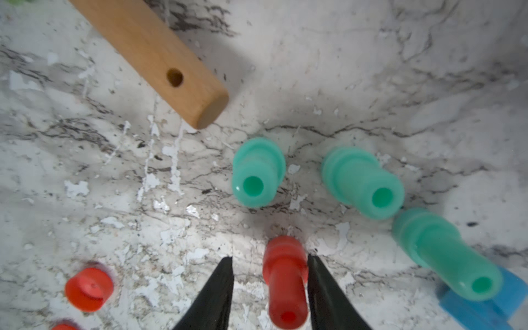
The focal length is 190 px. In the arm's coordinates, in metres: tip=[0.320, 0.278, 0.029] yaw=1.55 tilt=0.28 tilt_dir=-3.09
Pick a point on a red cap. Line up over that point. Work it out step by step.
Red cap: at (285, 267)
Going straight down, the gripper lands at: (266, 261)
Gap right in the image: about 0.010 m
Gap up in the image: about 0.002 m
Image right, in the arm's axes = (cos(yaw), sin(yaw)) = (cos(1.55), sin(1.55)) = (0.021, 1.000)
Image up, in the arm's axes = (-sin(yaw), cos(yaw)) = (-1.000, 0.021)
Move = gap right * image right + gap up * image up = 0.010 * (0.021, 1.000) + 0.002 * (-1.000, 0.021) = (-0.002, 0.010) m
New position = tip + move = (0.320, 0.278) + (-0.002, 0.010) = (0.318, 0.288) m
Distance to move = sqrt((-0.002)^2 + 0.010^2) = 0.010 m
Lined up before moving (within 0.02 m)? 0.010 < 0.02, so yes
